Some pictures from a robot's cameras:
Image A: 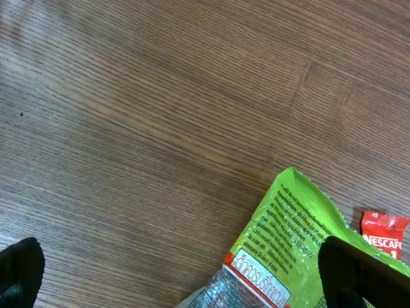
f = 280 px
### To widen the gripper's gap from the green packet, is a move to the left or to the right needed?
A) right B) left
B)

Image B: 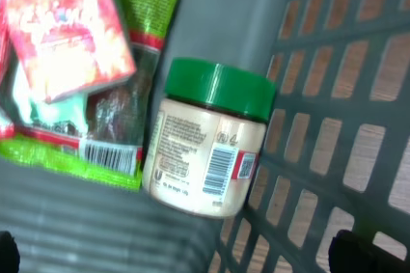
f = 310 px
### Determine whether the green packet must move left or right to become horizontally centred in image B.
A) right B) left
A)

